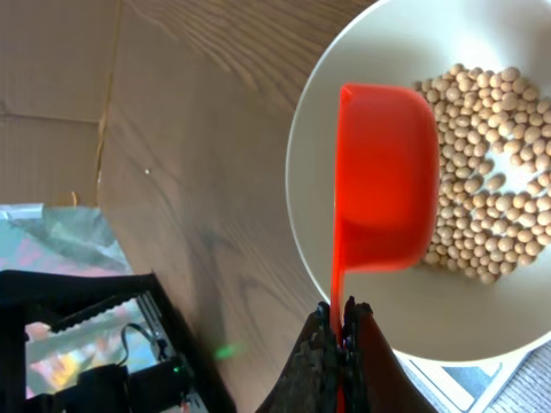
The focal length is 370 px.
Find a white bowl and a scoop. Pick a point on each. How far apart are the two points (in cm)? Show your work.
White bowl: pixel (456, 321), depth ≈ 19.0 cm
Scoop: pixel (387, 150), depth ≈ 9.3 cm
Offset in the image plane ≈ 8.9 cm
Depth offset = 19.0 - 9.3 = 9.7 cm
Straight-line distance = √(offset in the image plane² + depth offset²) = √(8.9² + 9.7²) = 13.2 cm
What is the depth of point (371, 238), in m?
0.093
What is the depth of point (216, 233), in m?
0.493
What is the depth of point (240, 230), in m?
0.452
